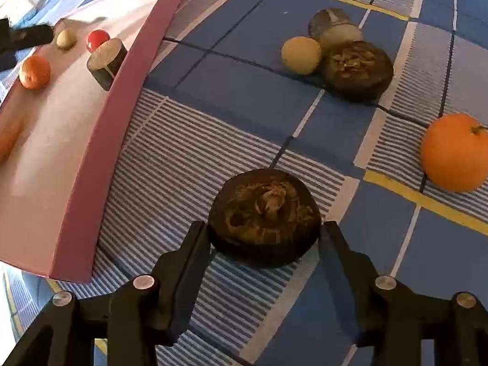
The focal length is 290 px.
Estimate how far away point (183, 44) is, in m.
0.220
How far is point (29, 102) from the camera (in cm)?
23.5
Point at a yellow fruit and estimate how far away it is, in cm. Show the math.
Position in the image: (301, 54)
Endpoints: (280, 55), (321, 55)
Apparent size = 321 - 280 = 41 px
Physical size ≈ 2.6 cm
Depth = focal length * physical size / apparent size = 290 * 2.6 / 41 = 18.4 cm
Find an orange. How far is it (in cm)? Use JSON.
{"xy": [458, 153], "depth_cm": 10.9}
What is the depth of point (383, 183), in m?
0.137
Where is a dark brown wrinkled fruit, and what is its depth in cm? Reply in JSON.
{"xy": [265, 217], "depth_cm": 10.7}
